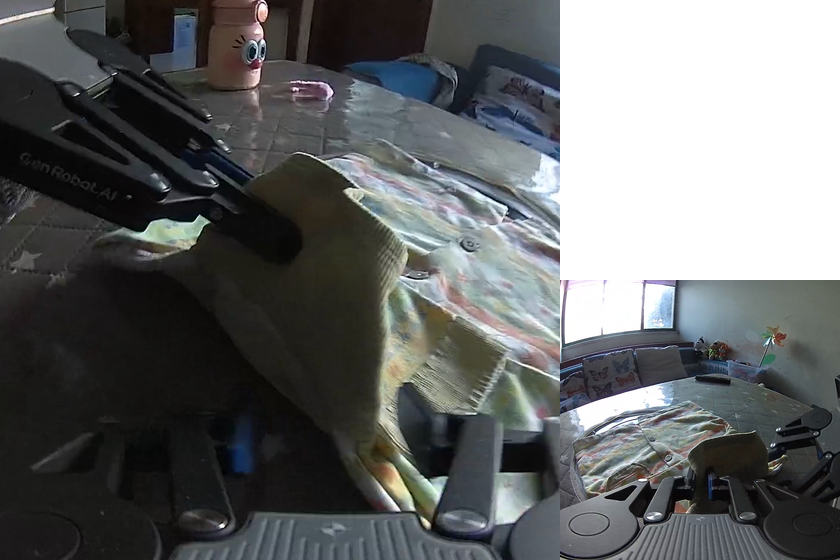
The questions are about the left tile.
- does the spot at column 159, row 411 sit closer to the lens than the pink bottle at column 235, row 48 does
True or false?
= true
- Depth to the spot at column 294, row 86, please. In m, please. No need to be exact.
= 0.62
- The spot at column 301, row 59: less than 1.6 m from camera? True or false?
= false
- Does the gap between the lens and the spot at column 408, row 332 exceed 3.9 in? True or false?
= true
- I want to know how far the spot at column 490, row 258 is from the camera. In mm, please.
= 309
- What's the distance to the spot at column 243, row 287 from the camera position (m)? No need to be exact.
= 0.19
